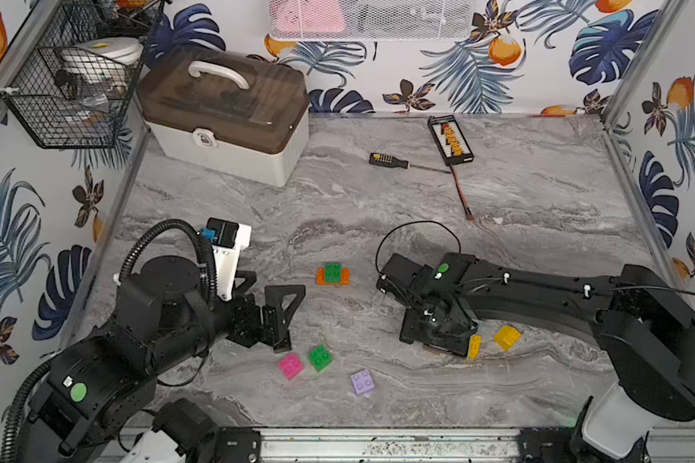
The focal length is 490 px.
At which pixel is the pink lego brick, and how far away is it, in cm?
(291, 364), 83.5 cm
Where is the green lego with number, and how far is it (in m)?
(321, 357), 0.846 m
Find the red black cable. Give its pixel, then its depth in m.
(468, 212), 1.050 m
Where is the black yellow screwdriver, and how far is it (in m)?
(375, 157), 1.119 m
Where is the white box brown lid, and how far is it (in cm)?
(241, 114), 94.2 cm
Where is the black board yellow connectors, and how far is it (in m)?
(446, 132), 1.181 m
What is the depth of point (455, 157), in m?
1.131
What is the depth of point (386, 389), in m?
0.827
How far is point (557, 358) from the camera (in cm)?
86.2
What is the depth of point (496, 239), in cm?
101.4
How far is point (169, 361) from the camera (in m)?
0.502
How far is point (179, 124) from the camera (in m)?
1.027
